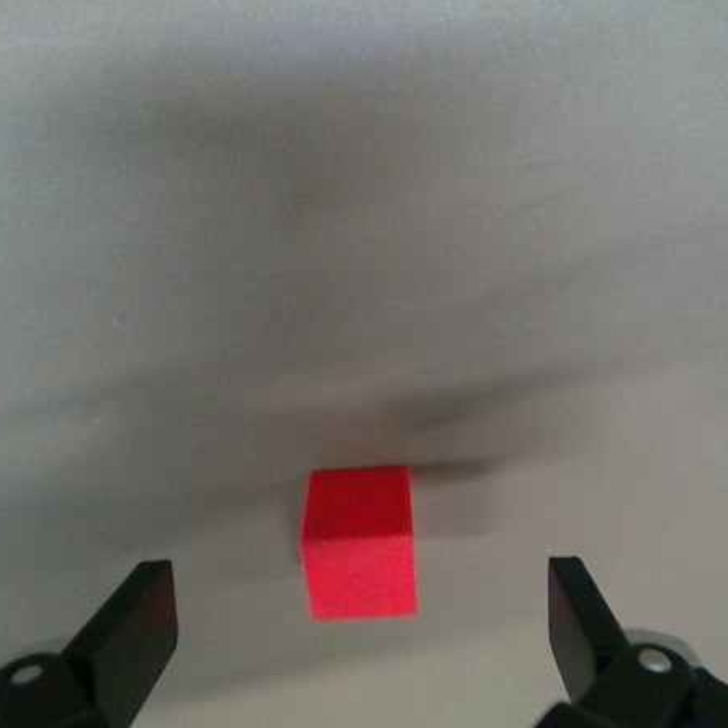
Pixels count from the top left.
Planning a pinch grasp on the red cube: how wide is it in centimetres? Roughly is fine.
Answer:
3
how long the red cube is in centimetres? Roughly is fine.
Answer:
5
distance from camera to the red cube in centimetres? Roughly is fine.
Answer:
19
